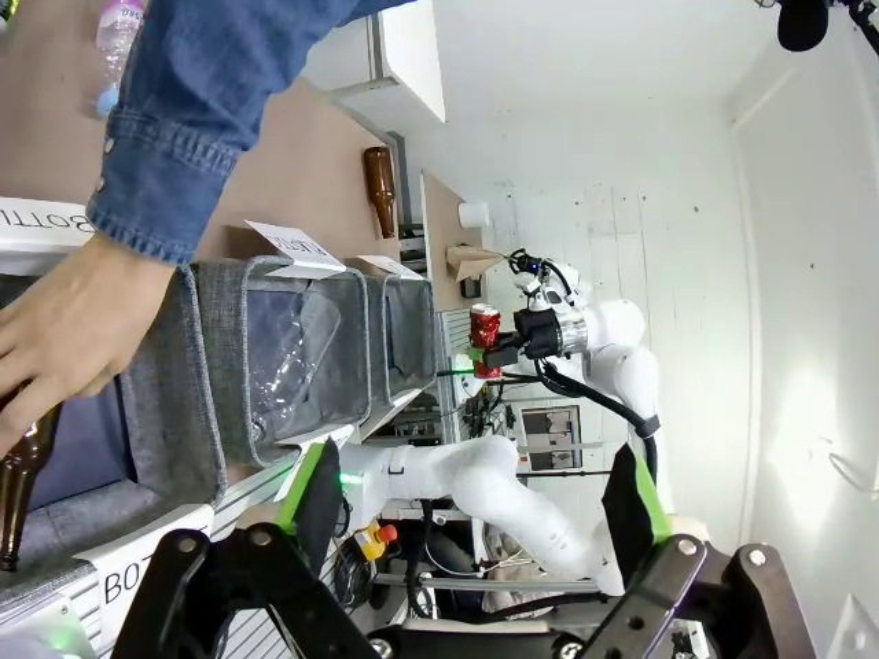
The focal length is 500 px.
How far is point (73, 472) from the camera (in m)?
0.34
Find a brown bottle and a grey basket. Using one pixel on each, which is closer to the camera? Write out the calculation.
Brown bottle: pixel (377, 157), depth ≈ 97.9 cm
Grey basket: pixel (339, 391), depth ≈ 74.0 cm
Comparison: 74.0 < 97.9
Closer to the camera: grey basket
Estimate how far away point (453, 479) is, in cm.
94.9
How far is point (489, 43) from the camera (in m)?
2.48
